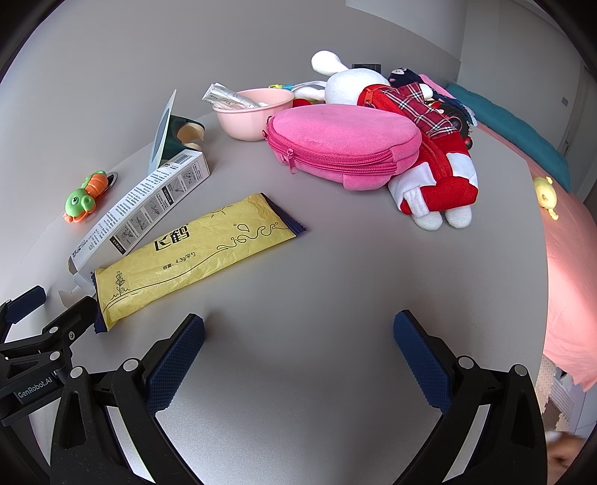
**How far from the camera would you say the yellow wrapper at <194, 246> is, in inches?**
5.1 inches.

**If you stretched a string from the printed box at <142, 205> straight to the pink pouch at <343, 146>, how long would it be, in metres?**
0.152 metres.

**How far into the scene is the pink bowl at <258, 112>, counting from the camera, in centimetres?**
19.0 centimetres.

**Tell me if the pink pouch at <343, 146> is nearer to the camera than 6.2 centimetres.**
Nope.

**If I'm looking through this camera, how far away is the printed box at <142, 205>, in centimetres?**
14.4 centimetres.

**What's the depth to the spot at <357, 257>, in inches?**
5.6 inches.

